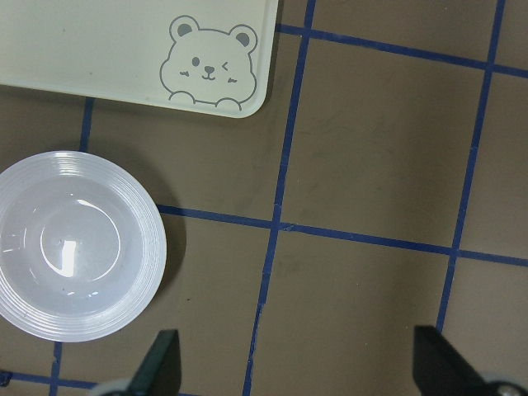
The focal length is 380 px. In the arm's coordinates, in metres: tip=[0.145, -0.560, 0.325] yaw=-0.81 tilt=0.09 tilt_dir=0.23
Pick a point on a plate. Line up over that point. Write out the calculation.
Plate: pixel (83, 243)
Going straight down, the gripper lands at: (264, 240)
Offset right in the image ≈ -0.223 m
Offset up in the image ≈ 0.002 m
Image right, in the arm's axes = (cos(yaw), sin(yaw)) = (cos(-0.81), sin(-0.81)) = (0.689, -0.724)
Image up, in the arm's axes = (-sin(yaw), cos(yaw)) = (0.724, 0.689)
Move = offset right × image right + offset up × image up = -0.223 × (0.689, -0.724) + 0.002 × (0.724, 0.689) = (-0.152, 0.163) m
Target = tip + move = (0.145, -0.560) + (-0.152, 0.163) = (-0.007, -0.397) m
Distance to move = √((-0.152)² + 0.163²) = 0.223 m
Lined up before the move (within 0.02 m)? 0.223 ≥ 0.02, so no
